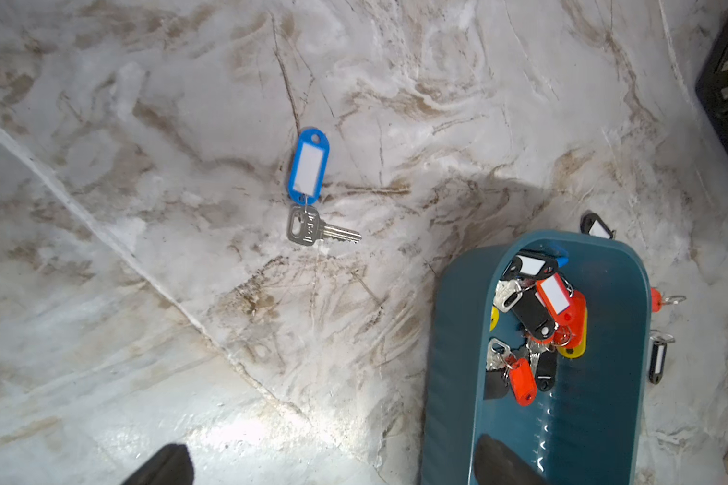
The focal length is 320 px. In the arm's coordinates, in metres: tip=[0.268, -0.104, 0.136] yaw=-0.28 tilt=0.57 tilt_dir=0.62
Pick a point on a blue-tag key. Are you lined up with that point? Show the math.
Blue-tag key: pixel (306, 166)
Spot straight below the gripper: (264, 352)
Error right in the picture ~ 0.027 m
Error up in the picture ~ 0.113 m
Picture right, in the arm's axes = (cos(yaw), sin(yaw)) = (cos(-0.28), sin(-0.28)) = (0.961, -0.276)
Picture up, in the arm's axes = (-sin(yaw), cos(yaw)) = (0.276, 0.961)
Move = error right * picture right + error up * picture up = 0.027 * (0.961, -0.276) + 0.113 * (0.276, 0.961) = (0.057, 0.101) m
Goal = tip + move = (0.268, -0.104) + (0.057, 0.101) = (0.325, -0.003) m
Length of the move = sqrt(0.057**2 + 0.101**2) = 0.116 m
Lined up (within 0.02 m)? 0.116 >= 0.02, so no
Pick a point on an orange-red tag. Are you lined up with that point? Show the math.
Orange-red tag: pixel (521, 379)
Spot straight below the gripper: (264, 352)
Error right in the picture ~ 0.218 m
Error up in the picture ~ -0.041 m
Picture right, in the arm's axes = (cos(yaw), sin(yaw)) = (cos(-0.28), sin(-0.28)) = (0.961, -0.276)
Picture up, in the arm's axes = (-sin(yaw), cos(yaw)) = (0.276, 0.961)
Move = error right * picture right + error up * picture up = 0.218 * (0.961, -0.276) + (-0.041) * (0.276, 0.961) = (0.198, -0.100) m
Goal = tip + move = (0.268, -0.104) + (0.198, -0.100) = (0.466, -0.204) m
Length of the move = sqrt(0.198**2 + (-0.100)**2) = 0.222 m
Lined up (within 0.02 m)? 0.222 >= 0.02, so no
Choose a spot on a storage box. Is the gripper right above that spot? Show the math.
Storage box: pixel (596, 450)
Spot straight below the gripper: (264, 352)
Error right in the picture ~ 0.265 m
Error up in the picture ~ -0.093 m
Picture right, in the arm's axes = (cos(yaw), sin(yaw)) = (cos(-0.28), sin(-0.28)) = (0.961, -0.276)
Picture up, in the arm's axes = (-sin(yaw), cos(yaw)) = (0.276, 0.961)
Move = error right * picture right + error up * picture up = 0.265 * (0.961, -0.276) + (-0.093) * (0.276, 0.961) = (0.229, -0.163) m
Goal = tip + move = (0.268, -0.104) + (0.229, -0.163) = (0.497, -0.267) m
Length of the move = sqrt(0.229**2 + (-0.163)**2) = 0.281 m
Lined up (within 0.02 m)? 0.281 >= 0.02, so no
